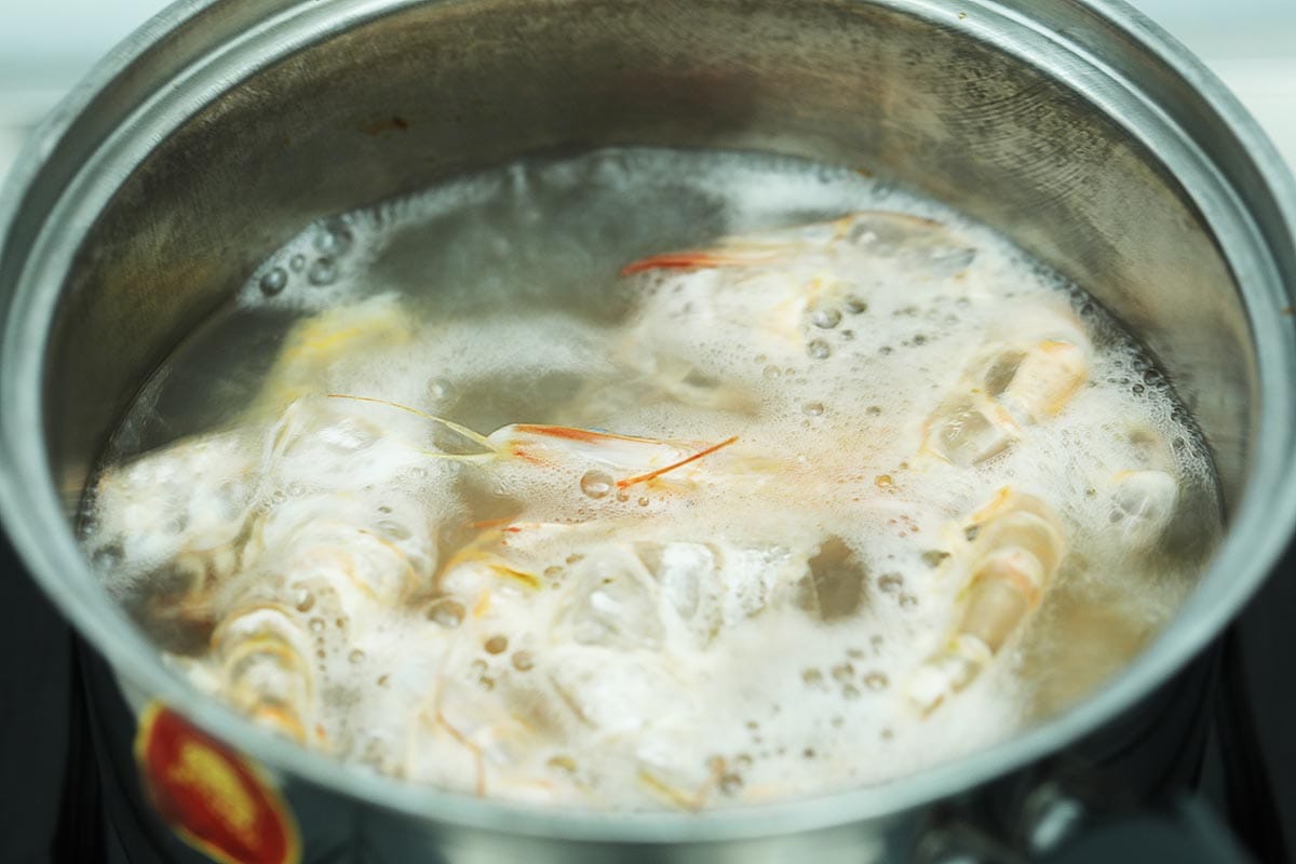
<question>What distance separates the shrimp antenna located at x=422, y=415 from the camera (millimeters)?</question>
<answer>373</answer>
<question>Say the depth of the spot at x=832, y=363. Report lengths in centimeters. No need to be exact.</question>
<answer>38</answer>
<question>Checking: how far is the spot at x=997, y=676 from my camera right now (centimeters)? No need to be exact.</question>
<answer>33</answer>
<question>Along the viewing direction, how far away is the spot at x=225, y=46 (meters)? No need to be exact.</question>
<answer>0.36</answer>
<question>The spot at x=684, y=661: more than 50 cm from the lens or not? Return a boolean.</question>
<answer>false</answer>
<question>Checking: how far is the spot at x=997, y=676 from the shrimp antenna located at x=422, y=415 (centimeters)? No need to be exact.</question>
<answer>11</answer>
